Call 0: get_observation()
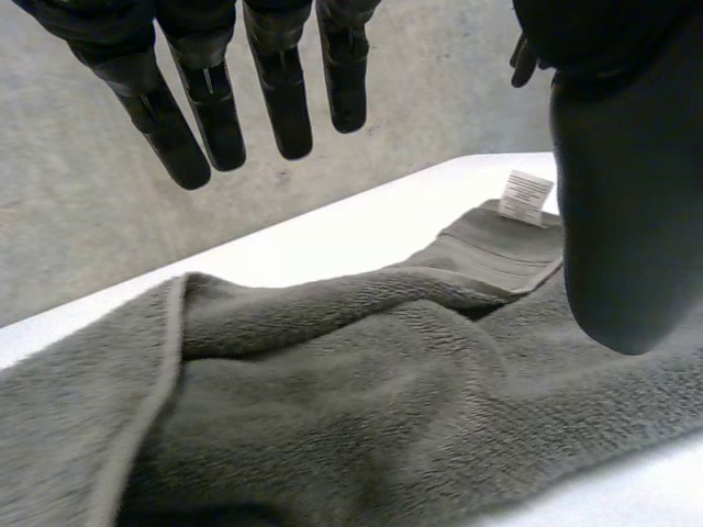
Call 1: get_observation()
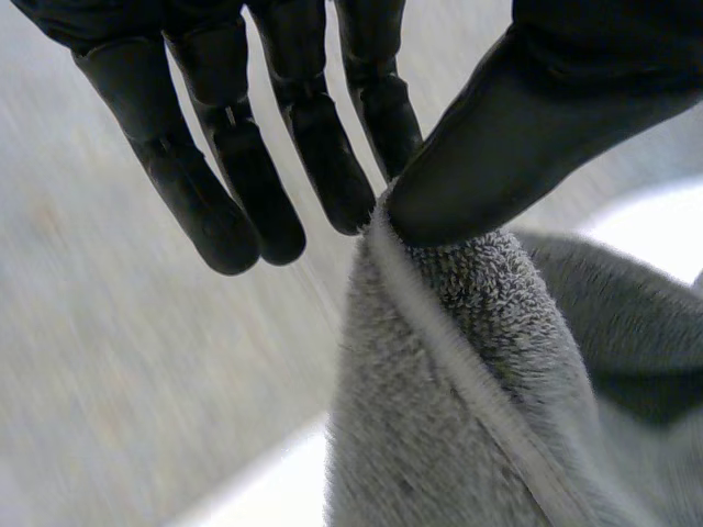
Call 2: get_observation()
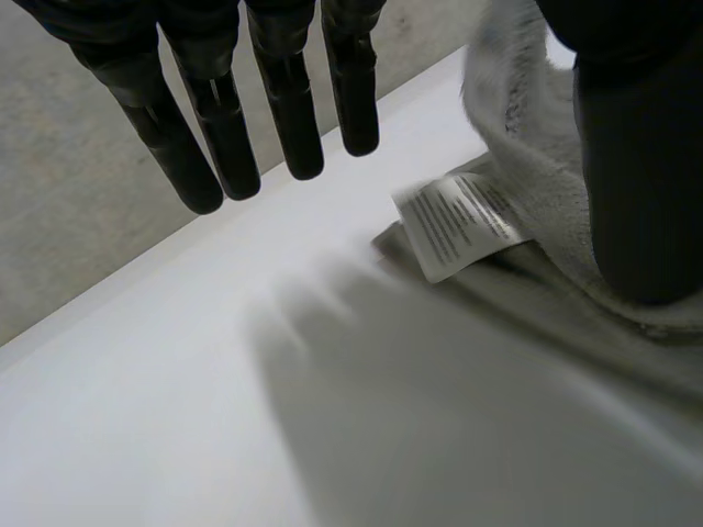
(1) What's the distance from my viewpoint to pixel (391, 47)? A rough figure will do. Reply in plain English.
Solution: The depth is 0.64m.
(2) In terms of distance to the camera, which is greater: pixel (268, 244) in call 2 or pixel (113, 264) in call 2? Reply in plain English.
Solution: Pixel (113, 264) in call 2, by depth.
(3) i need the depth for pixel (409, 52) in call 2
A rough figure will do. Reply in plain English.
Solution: Close to 0.65m.
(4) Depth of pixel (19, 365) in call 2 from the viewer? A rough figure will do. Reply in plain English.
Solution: Roughly 0.41m.
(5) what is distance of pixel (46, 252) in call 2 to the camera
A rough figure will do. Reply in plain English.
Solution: I'd say 0.54m.
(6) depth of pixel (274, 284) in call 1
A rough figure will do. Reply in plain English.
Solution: Maybe 0.60m.
